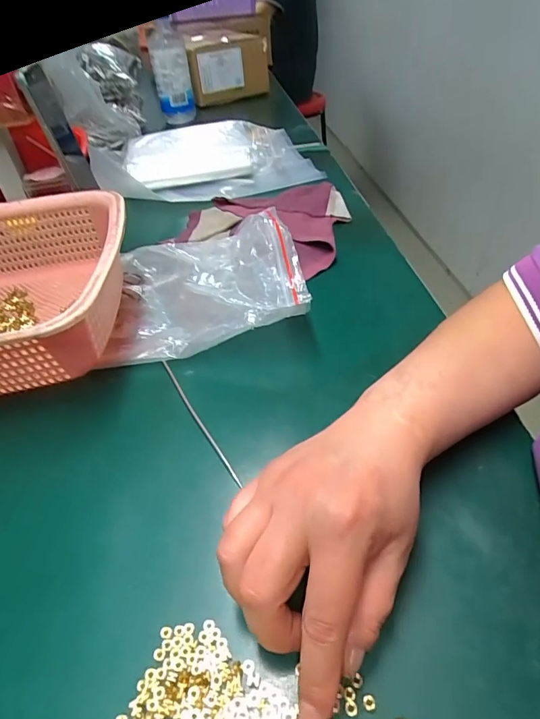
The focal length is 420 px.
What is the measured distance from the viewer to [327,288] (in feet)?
1.357

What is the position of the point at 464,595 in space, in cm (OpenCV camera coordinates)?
(10.1, 12.3, 22.1)

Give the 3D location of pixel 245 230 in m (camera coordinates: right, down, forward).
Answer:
(-0.024, -0.127, 0.418)

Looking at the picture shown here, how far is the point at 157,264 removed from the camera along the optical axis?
453 millimetres

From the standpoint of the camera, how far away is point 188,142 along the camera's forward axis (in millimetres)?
657

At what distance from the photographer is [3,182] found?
22.23 inches

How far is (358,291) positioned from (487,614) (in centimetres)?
27.9

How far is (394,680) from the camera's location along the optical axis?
19.7cm

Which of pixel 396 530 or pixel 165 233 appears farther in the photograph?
pixel 165 233

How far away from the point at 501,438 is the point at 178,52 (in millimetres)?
987

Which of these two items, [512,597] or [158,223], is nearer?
[512,597]

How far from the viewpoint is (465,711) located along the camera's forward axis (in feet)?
0.614

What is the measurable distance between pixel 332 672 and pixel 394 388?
0.467 feet

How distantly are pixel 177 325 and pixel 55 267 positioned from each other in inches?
7.18

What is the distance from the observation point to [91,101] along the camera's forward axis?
71.4 cm

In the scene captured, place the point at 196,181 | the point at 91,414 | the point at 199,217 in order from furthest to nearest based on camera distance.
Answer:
1. the point at 196,181
2. the point at 199,217
3. the point at 91,414

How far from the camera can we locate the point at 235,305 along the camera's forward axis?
0.351m

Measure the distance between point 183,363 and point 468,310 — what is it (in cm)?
22.8

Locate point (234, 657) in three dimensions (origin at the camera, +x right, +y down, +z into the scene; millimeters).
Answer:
(-17, 146, 206)

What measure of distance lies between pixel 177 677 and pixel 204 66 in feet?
3.958

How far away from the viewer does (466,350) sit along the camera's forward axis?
270mm

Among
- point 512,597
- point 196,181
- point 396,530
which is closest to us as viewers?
point 396,530

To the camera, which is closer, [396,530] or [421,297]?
[396,530]
